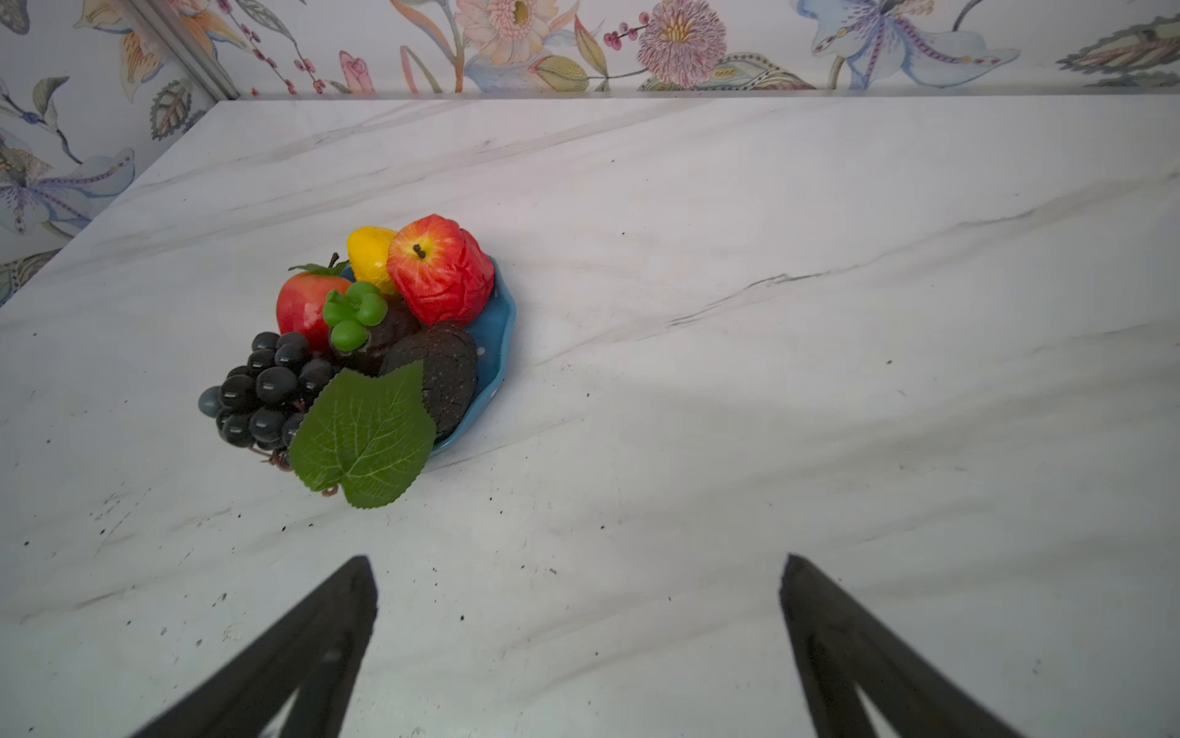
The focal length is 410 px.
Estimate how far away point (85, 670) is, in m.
0.259
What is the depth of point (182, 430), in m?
0.335
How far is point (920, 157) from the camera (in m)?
0.340
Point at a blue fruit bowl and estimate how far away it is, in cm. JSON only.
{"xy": [489, 329], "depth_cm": 31.5}
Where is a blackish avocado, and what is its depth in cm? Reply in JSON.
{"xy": [440, 347], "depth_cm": 25.5}
